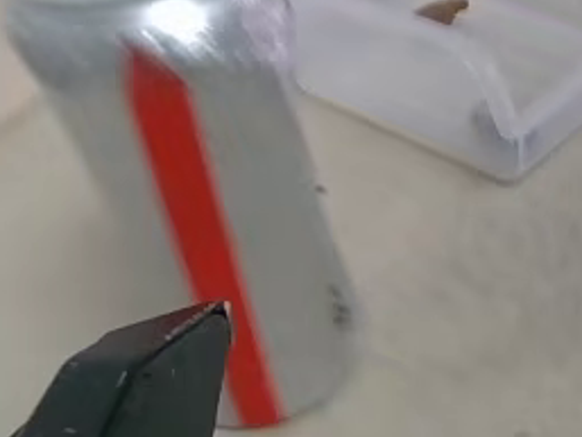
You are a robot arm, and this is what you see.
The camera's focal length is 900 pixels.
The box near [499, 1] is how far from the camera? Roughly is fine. approximately 28 cm
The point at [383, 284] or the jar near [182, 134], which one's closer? the jar near [182, 134]
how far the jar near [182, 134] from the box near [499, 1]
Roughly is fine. approximately 17 cm
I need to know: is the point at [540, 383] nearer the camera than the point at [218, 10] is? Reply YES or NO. NO
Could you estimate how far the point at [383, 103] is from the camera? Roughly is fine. approximately 25 cm
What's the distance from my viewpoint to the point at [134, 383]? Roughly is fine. approximately 8 cm
